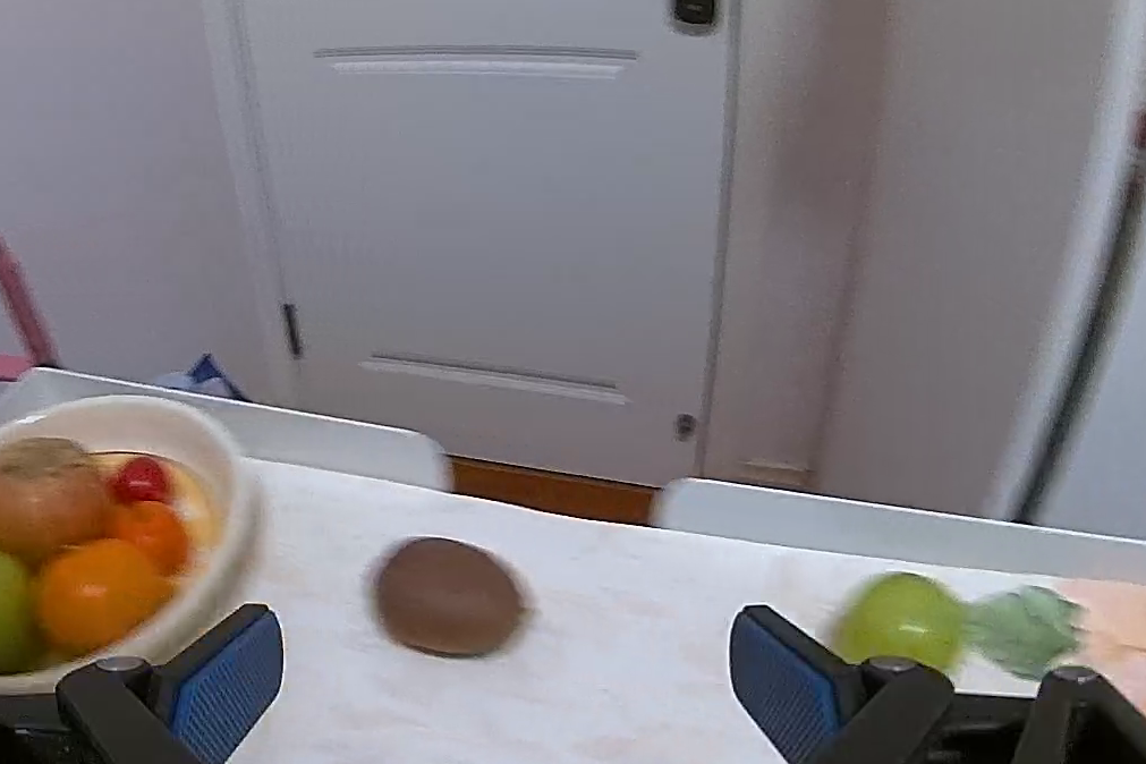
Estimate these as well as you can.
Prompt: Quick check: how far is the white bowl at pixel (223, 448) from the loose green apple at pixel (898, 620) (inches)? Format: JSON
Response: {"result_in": 11.9}

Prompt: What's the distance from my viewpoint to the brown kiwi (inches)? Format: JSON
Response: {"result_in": 12.5}

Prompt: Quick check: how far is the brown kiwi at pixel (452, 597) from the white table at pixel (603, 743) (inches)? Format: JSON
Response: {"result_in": 3.1}

